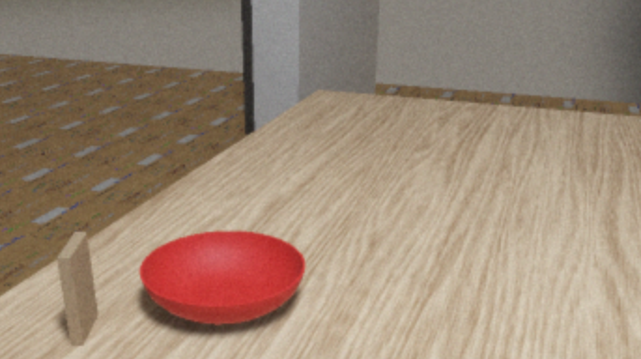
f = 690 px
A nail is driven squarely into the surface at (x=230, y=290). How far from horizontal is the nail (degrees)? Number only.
90
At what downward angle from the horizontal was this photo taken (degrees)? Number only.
20
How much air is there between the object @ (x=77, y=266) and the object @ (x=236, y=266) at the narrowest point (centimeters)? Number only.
4.4
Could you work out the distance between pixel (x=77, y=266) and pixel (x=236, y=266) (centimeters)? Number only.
18.9
